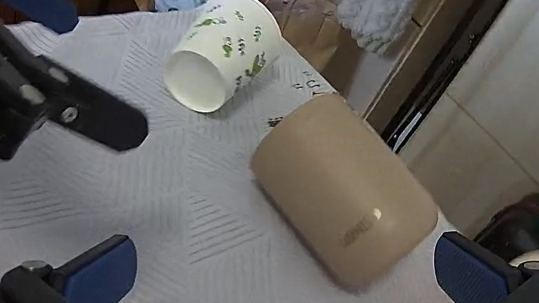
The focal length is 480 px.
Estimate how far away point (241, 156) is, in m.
0.338
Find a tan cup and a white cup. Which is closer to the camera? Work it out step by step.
Tan cup: at (344, 191), depth ≈ 26.4 cm
White cup: at (225, 62), depth ≈ 32.6 cm
Comparison: 26.4 < 32.6
Answer: tan cup
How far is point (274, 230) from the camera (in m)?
0.302
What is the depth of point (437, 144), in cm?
102.9
